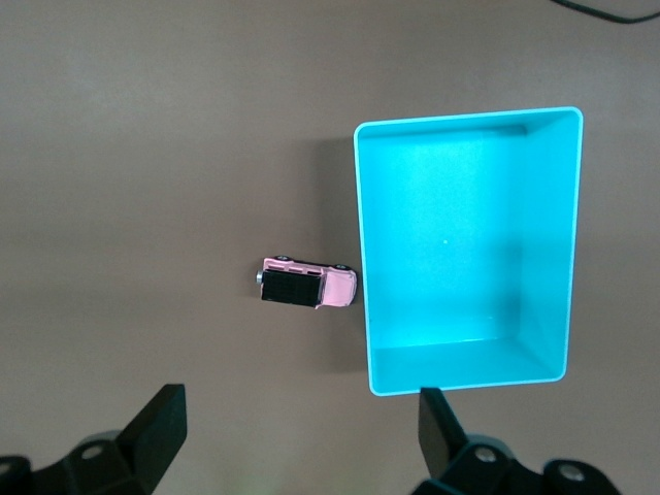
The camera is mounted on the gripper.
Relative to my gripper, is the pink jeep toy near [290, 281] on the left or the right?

left

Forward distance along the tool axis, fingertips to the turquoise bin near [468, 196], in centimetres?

37.6

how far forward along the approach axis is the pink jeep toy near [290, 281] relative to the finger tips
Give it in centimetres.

34.3

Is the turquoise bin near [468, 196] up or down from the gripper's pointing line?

up

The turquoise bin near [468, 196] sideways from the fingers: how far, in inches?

7.7 to the right

